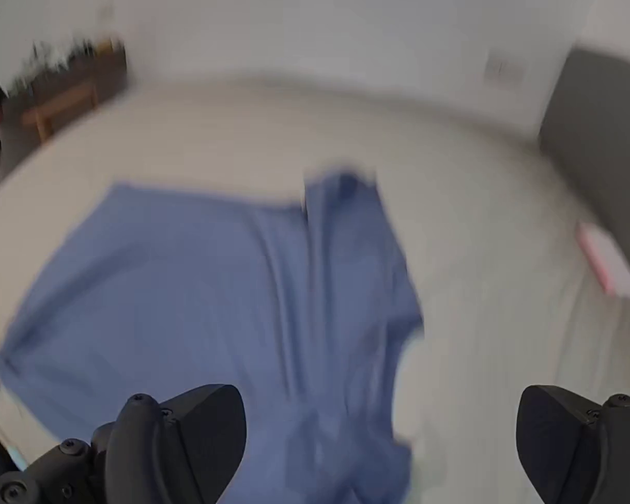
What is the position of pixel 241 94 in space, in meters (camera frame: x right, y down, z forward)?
(-0.326, -0.629, 1.082)

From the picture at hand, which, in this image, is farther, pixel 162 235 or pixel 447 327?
pixel 162 235

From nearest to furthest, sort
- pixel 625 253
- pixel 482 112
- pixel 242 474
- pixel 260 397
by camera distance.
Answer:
pixel 242 474
pixel 260 397
pixel 625 253
pixel 482 112

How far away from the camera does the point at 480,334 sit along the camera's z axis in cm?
36.5

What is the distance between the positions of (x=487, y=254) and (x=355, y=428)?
1.288 feet

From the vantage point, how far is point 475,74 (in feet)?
3.175

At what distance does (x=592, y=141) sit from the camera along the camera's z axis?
610 millimetres

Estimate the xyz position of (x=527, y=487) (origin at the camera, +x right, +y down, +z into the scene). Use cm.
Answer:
(23.0, 28.6, 20.4)

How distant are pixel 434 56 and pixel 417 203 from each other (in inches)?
33.98

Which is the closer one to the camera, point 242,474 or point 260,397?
point 242,474

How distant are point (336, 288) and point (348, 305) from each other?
0.033 meters

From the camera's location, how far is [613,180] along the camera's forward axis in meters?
0.512

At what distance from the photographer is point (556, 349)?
1.092 ft

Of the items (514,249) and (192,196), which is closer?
(514,249)

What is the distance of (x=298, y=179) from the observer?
24.86 inches

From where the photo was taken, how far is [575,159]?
0.703 metres

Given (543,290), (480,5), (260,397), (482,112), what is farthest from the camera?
(482,112)

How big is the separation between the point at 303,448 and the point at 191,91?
1.395 m

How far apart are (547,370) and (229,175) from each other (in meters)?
0.710

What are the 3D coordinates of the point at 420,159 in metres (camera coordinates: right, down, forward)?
(0.277, -0.254, 0.730)

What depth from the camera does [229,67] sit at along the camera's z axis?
1.248 meters

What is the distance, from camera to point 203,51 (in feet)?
3.976

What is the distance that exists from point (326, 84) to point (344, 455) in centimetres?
135.3
